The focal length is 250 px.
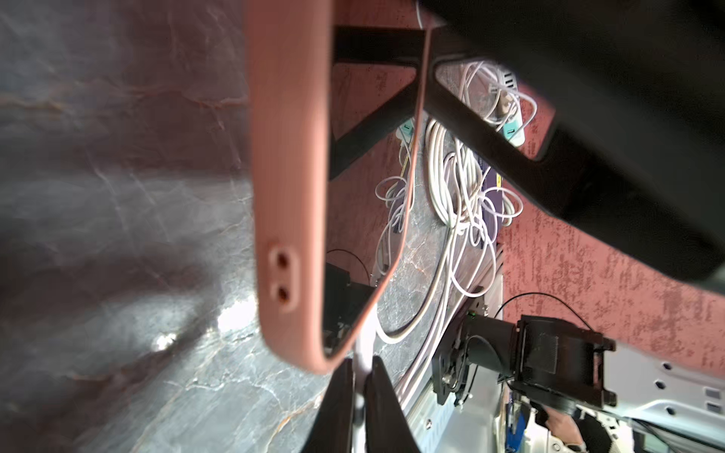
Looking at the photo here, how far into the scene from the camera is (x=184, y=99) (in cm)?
9.4

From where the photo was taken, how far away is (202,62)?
9.7cm

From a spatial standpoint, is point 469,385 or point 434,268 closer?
point 434,268

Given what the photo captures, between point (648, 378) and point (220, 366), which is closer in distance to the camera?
point (220, 366)

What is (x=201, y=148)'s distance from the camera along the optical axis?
0.327 ft

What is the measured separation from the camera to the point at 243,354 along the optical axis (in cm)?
12.1

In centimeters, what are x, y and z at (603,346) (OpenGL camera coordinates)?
(24.7, -11.6, -25.6)

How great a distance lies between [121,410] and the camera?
8.7 cm

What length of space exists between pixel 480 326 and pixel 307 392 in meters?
0.264

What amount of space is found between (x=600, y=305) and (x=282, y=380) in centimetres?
65.3

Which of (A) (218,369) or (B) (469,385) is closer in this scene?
(A) (218,369)

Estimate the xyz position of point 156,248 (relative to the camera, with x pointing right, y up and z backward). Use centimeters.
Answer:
(-7.4, -0.8, -9.3)

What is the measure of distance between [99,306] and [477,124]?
14.2 cm

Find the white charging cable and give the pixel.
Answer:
(361,349)

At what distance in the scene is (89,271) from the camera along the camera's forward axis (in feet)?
0.262

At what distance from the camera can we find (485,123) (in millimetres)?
95

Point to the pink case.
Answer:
(290, 176)

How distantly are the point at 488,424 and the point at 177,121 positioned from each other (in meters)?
0.691

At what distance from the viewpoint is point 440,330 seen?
0.299 m
